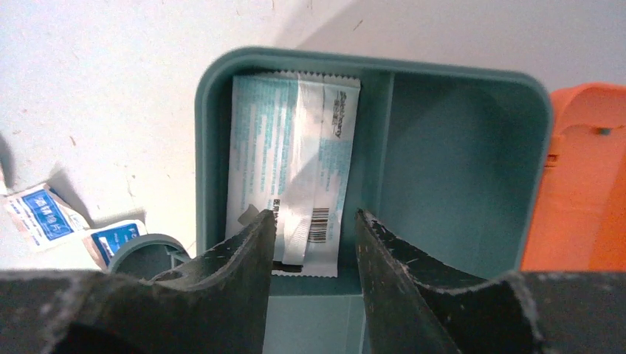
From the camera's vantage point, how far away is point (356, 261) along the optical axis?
0.538ft

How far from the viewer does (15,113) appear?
22.9cm

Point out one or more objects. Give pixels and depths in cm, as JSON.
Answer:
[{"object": "flat white packet", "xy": [291, 147], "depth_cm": 14.2}]

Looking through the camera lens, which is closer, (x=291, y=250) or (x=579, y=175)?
(x=291, y=250)

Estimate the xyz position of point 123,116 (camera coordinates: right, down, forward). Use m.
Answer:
(-0.145, -0.047, 0.238)

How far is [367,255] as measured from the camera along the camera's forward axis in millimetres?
112

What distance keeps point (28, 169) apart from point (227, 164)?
0.664 ft

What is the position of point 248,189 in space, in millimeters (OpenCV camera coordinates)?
(-31, 5, 145)

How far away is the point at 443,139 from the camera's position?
16.2 centimetres

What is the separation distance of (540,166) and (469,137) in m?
0.034

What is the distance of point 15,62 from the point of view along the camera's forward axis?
222mm

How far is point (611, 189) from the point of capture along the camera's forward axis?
23.8 cm

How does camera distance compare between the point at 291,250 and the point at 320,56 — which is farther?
the point at 291,250

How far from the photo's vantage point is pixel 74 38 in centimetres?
22.3

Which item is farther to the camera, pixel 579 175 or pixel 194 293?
pixel 579 175

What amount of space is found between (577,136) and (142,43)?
0.997 feet

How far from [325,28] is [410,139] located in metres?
0.134

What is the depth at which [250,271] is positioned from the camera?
0.306 ft
